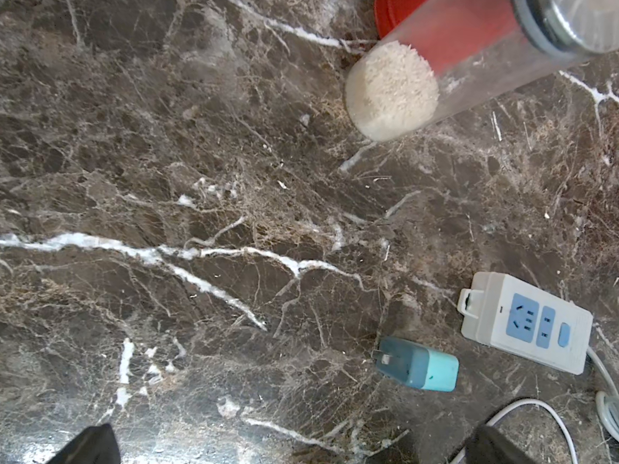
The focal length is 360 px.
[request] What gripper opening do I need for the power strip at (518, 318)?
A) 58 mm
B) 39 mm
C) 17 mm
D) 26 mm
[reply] A)
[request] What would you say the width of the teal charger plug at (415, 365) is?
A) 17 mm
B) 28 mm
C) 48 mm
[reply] B)
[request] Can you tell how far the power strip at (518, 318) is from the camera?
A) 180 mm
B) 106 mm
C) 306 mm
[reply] C)
